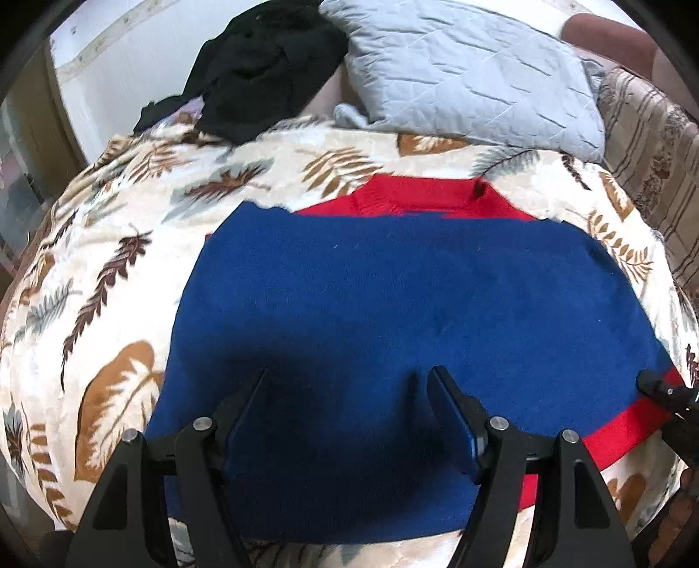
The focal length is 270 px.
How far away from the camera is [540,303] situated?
163mm

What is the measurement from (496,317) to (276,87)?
0.51 m

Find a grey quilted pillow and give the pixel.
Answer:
(472, 74)

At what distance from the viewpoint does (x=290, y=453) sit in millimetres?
117

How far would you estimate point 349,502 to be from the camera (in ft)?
0.34

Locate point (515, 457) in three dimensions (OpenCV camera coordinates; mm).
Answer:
(46, 43, 54)

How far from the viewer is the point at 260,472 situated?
11.1 centimetres

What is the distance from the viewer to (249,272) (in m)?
0.18

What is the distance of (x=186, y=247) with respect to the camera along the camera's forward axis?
231mm

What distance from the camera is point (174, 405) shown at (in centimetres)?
12.4

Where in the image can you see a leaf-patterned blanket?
[109,271]

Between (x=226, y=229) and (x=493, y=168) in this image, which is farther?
(x=493, y=168)

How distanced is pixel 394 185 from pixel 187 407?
255mm

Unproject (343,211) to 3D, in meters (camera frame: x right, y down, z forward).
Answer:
(-0.005, -0.083, 0.240)

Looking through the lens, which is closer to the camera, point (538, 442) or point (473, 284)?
point (538, 442)

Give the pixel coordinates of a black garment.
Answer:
(262, 66)

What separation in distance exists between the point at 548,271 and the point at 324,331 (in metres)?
0.19

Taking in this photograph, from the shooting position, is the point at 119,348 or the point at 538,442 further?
the point at 119,348

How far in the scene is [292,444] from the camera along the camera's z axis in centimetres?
12.0

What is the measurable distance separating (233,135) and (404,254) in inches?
15.42
